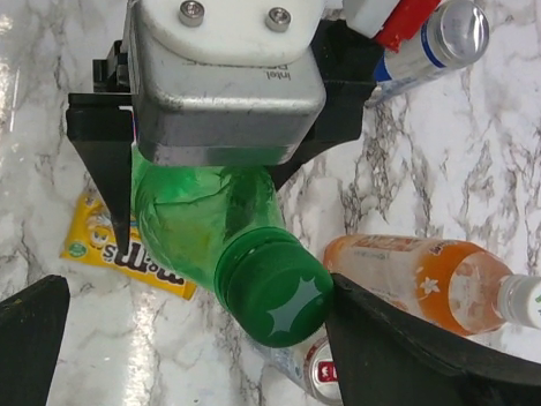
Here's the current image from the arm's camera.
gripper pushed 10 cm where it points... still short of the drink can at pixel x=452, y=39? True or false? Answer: true
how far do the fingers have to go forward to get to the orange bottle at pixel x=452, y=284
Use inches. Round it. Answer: 3 in
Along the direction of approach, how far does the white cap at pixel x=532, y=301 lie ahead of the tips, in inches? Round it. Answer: 2 in
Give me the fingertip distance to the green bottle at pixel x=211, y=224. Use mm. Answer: 23 mm
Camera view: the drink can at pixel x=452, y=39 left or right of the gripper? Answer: right
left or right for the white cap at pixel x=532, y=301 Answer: right
